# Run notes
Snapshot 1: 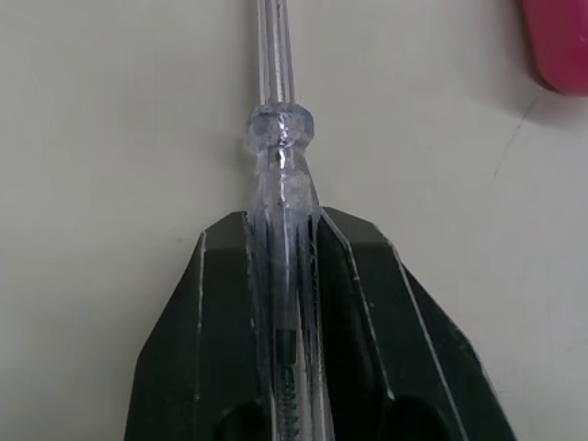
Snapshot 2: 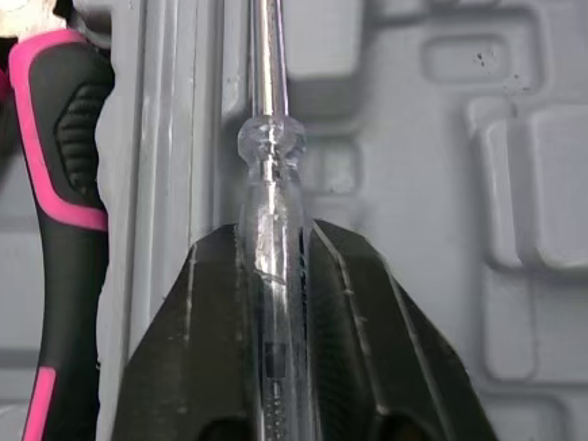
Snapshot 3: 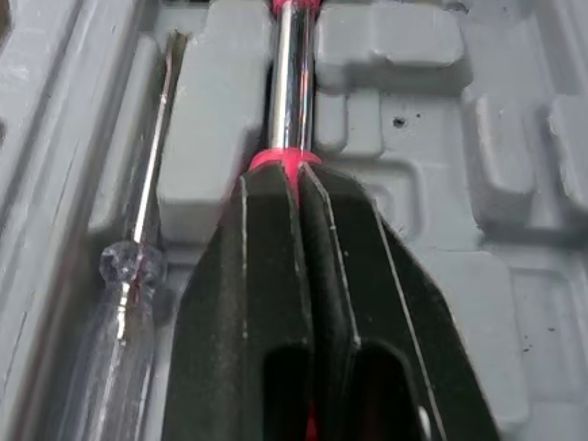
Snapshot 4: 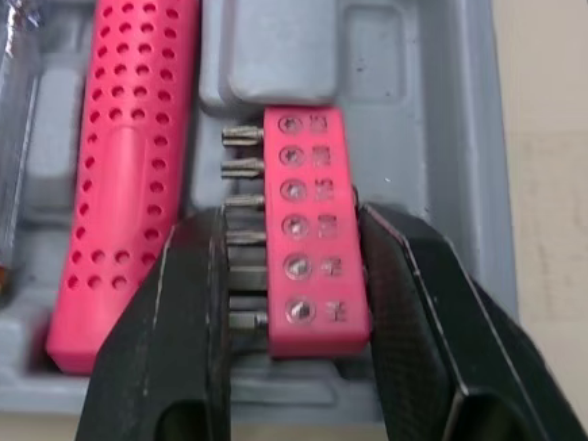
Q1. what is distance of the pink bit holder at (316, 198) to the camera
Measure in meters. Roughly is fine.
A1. 0.10 meters

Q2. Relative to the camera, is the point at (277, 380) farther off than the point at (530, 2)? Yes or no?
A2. no

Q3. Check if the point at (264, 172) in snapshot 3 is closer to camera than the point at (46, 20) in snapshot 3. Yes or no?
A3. yes

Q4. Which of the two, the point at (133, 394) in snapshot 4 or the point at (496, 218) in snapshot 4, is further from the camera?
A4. the point at (496, 218) in snapshot 4

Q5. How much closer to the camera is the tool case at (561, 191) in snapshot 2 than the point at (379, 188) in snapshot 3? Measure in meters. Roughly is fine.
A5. 0.02 meters

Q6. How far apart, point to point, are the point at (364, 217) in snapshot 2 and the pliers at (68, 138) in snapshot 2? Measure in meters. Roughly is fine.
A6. 0.07 meters

